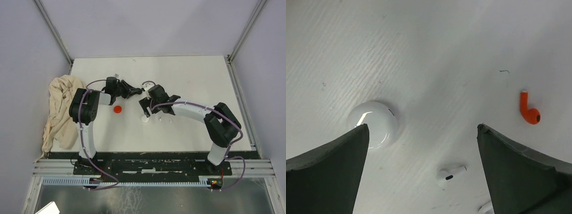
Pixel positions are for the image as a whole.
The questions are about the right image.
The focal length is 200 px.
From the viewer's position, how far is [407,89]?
0.197m

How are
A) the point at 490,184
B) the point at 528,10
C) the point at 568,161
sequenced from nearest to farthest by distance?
the point at 490,184 → the point at 528,10 → the point at 568,161

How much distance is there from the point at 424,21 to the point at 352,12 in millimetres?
67

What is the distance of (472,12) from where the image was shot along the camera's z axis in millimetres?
183

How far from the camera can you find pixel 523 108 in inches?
7.59

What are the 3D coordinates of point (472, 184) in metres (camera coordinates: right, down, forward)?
(0.046, 0.082, 0.214)

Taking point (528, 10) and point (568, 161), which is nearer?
point (528, 10)

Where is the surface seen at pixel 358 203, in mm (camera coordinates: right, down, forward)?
(-78, 107, 222)

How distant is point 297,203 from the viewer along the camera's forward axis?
65 mm

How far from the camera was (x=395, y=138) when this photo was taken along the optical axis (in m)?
0.207

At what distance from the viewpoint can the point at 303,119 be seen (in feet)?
0.675

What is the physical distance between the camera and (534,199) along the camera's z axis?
0.074 meters

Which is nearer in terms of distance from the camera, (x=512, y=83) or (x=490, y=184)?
(x=490, y=184)

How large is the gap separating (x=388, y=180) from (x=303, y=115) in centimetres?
11.3

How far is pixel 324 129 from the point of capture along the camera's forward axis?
0.207m

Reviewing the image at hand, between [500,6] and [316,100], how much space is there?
198 millimetres

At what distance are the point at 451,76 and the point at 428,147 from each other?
7.5 centimetres
